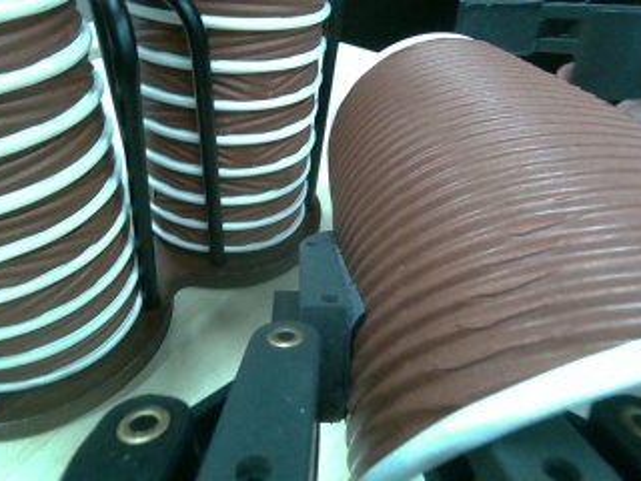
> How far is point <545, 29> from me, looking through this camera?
Roughly 196 mm.
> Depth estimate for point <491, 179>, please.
Maybe 75 mm.
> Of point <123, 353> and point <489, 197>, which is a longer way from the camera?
point <123, 353>
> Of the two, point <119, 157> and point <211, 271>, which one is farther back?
Looks like point <211, 271>.
